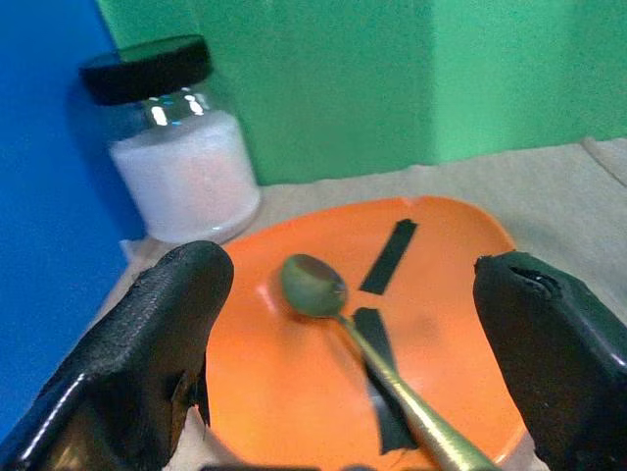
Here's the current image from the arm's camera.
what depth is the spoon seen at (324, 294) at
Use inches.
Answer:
9.9 in
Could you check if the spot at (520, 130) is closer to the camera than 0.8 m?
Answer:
Yes
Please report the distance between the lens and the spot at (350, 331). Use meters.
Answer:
0.232 m
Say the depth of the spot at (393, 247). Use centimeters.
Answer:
29.1 cm
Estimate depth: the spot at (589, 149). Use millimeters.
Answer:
368 mm
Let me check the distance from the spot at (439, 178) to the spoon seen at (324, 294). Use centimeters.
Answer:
19.0 cm
